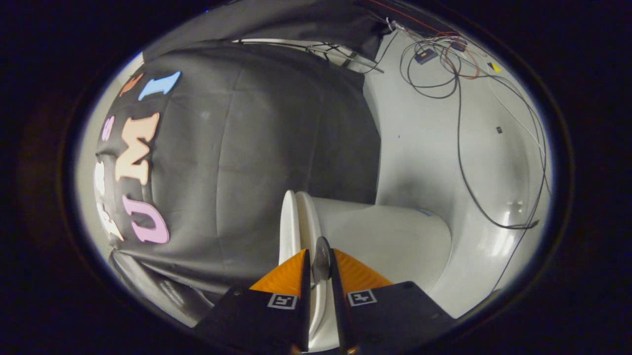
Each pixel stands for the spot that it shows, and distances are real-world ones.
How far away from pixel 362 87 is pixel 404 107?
0.335 metres

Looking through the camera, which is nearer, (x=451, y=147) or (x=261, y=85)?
(x=451, y=147)

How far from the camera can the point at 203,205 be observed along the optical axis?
48.1 centimetres

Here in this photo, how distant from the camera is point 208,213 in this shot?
0.490 metres

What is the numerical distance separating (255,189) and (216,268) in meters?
0.545

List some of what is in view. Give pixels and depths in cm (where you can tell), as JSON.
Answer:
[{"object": "white toilet", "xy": [390, 236]}, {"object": "small box", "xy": [424, 55]}, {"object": "white wall", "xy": [434, 148], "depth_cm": 27.1}]

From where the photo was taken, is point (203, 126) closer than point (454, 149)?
No

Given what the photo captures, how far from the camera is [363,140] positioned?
1.827ft

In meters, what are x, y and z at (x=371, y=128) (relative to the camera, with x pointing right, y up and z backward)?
(0.192, 0.230, -0.553)

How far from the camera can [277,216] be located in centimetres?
55.4

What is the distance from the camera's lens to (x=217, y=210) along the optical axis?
49.7 centimetres

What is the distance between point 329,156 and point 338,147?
0.166 feet

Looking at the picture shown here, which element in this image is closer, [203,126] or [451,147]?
[451,147]

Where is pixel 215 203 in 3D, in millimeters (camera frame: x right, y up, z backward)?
(-389, -95, -491)

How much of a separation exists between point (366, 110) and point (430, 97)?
0.332m

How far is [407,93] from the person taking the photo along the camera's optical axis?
342 mm

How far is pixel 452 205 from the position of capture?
20.9 centimetres

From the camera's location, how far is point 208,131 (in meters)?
0.435
